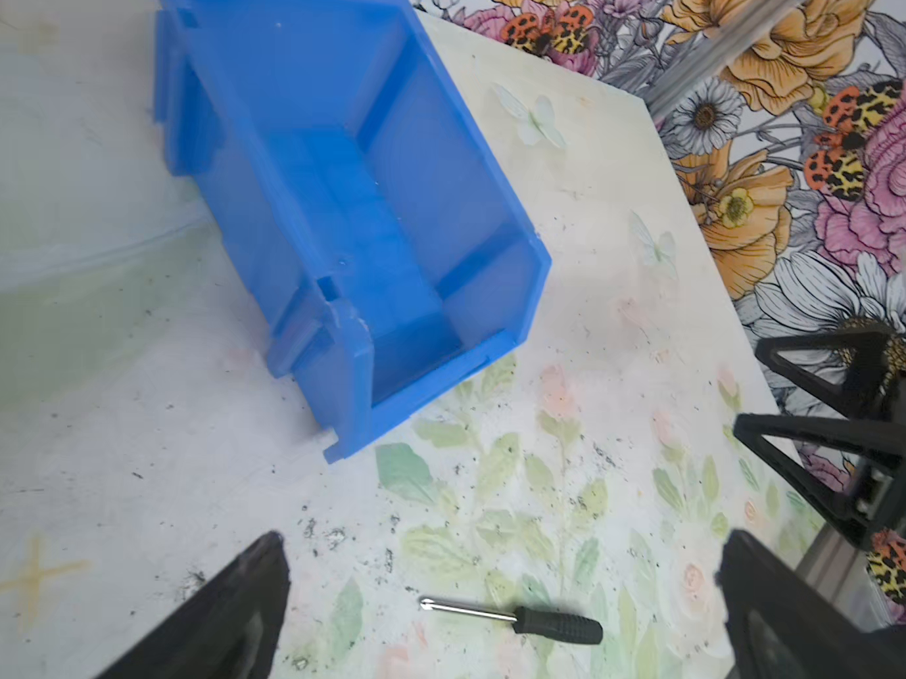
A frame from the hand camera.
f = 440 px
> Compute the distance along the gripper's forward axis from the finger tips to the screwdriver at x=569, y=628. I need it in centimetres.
12.6 centimetres.
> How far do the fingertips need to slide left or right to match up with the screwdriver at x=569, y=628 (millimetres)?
46 millimetres right.
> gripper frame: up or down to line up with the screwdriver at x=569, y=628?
Down.
